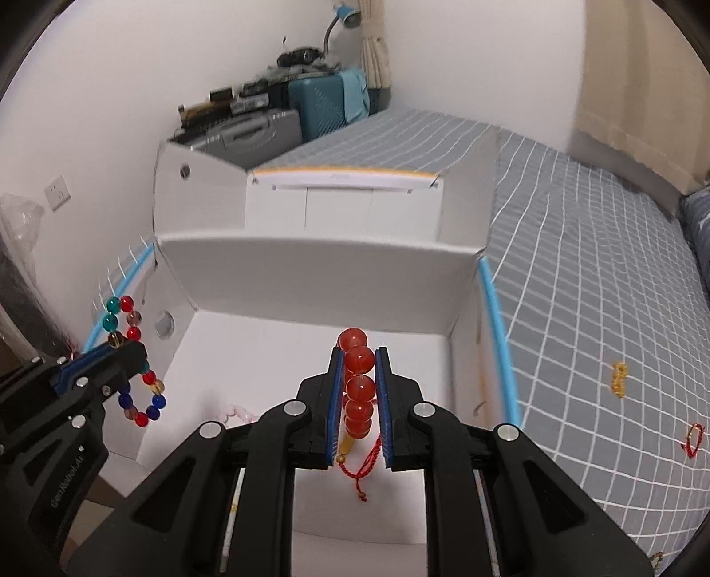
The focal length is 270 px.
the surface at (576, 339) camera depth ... 283 millimetres
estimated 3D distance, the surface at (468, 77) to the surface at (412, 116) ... 309 millimetres
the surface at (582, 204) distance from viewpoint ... 578 millimetres
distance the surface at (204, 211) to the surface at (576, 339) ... 542 millimetres
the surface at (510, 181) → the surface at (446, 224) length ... 443 millimetres
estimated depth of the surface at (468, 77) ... 808 millimetres
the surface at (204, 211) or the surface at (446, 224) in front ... the surface at (204, 211)
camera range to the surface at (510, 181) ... 646 millimetres
